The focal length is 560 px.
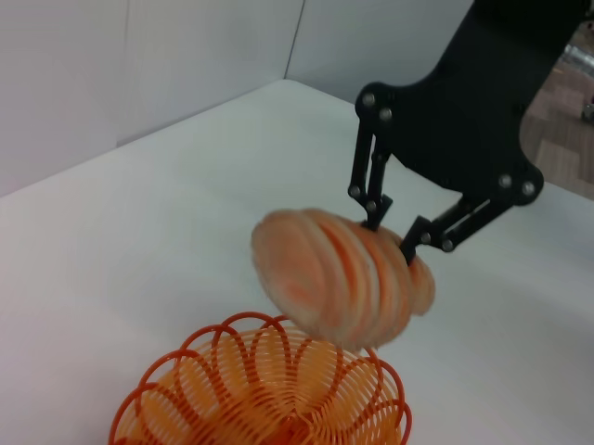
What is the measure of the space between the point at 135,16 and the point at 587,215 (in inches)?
22.30

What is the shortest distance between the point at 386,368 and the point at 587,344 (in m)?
0.245

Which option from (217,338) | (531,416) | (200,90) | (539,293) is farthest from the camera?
(200,90)

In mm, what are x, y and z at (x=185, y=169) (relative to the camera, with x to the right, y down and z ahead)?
(-105, -55, 559)

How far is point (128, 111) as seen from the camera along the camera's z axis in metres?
0.554

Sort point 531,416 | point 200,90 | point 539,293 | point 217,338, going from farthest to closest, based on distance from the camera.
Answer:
point 200,90 → point 539,293 → point 531,416 → point 217,338

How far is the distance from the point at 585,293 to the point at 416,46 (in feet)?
1.343

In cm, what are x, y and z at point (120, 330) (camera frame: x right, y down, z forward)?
(-11.0, 6.8, 36.7)

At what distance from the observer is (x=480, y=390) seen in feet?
1.318

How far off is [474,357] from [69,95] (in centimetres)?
38.6

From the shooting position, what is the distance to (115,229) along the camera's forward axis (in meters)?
0.452

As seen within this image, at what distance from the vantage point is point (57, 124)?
1.557 feet

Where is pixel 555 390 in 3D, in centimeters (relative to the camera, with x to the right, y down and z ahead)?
(19.5, 12.3, 42.1)

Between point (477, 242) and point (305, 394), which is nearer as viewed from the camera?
point (305, 394)

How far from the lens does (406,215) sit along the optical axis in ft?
1.932

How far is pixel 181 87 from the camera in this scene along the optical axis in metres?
0.617

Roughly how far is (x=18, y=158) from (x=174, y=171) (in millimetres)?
142

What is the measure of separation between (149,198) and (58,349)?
7.32 inches

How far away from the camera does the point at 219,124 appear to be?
66.6 cm

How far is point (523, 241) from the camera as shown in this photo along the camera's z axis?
23.79 inches

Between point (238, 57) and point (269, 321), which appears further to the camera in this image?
point (238, 57)

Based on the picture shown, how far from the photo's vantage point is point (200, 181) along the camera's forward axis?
1.795ft

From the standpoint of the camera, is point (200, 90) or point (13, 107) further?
point (200, 90)
